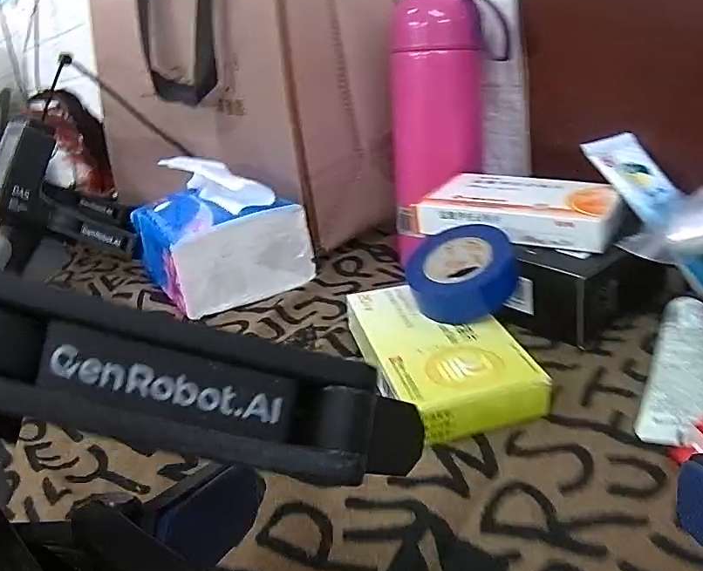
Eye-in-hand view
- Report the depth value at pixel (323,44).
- Roughly 17.3 inches.
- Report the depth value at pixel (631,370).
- Roughly 11.5 inches.
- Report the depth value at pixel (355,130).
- Roughly 18.6 inches.
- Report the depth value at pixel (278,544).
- Roughly 9.3 inches.
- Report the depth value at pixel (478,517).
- Roughly 9.1 inches.
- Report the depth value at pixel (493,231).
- Roughly 13.1 inches.
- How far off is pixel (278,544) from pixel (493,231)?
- Roughly 7.5 inches.
